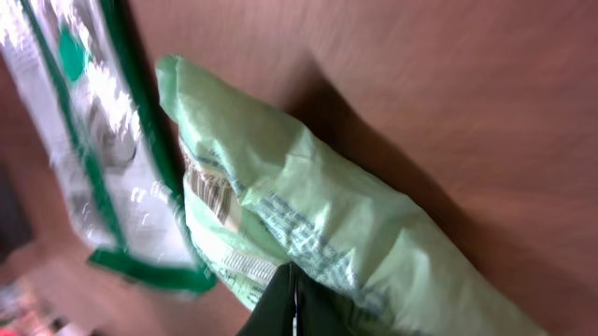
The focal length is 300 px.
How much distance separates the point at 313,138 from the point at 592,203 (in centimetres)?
6.3

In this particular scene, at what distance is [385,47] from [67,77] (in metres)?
0.160

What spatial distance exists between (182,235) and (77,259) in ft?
0.844

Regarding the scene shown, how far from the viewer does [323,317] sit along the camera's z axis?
6.1cm

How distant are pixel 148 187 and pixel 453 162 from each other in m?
0.132

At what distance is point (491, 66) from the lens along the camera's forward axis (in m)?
0.065

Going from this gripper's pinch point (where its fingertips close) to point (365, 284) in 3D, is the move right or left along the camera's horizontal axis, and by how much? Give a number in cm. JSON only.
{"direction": "right", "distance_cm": 1.7}

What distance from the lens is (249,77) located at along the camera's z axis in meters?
0.104

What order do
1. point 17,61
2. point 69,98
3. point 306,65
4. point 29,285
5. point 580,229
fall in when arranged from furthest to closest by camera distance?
1. point 29,285
2. point 17,61
3. point 69,98
4. point 306,65
5. point 580,229

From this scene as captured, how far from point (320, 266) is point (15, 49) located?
0.740 feet

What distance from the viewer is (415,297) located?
0.227 ft

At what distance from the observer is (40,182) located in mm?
302

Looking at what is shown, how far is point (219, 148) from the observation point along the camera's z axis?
7.9 centimetres

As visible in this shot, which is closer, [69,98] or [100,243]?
[69,98]

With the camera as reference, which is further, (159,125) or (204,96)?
(159,125)

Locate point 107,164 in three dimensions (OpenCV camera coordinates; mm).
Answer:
(-100, -1, 160)

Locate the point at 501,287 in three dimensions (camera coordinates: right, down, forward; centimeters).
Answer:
(5.5, 3.2, 8.0)

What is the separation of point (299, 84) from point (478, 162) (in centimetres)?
5.4

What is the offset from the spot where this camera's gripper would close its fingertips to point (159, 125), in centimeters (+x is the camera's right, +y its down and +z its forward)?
(-6.3, -5.4, 4.4)

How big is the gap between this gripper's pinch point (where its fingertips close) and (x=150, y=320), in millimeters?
221

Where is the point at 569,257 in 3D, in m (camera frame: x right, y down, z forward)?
(0.063, 0.021, 0.069)

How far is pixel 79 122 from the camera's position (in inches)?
6.45

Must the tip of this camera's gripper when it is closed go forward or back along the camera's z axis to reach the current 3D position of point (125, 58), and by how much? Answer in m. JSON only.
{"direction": "forward", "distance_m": 0.034}

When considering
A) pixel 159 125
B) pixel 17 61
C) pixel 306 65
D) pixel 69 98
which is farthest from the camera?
pixel 17 61

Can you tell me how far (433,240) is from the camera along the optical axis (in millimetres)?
74

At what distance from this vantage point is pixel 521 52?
0.061m

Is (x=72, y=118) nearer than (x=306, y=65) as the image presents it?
No
